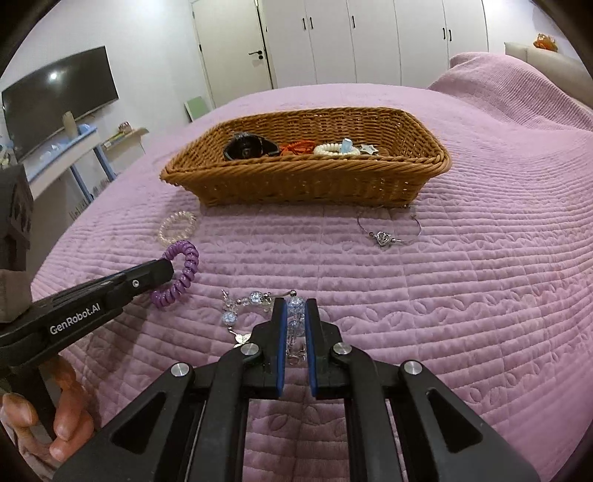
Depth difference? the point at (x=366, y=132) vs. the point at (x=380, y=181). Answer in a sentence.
Relative to the camera, the point at (x=366, y=132) is deeper than the point at (x=380, y=181) by 0.109 m.
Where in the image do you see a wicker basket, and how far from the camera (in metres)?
(x=304, y=181), 0.197 m
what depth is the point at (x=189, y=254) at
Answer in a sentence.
Measured from the camera, the point at (x=189, y=254) is 0.161 m away.
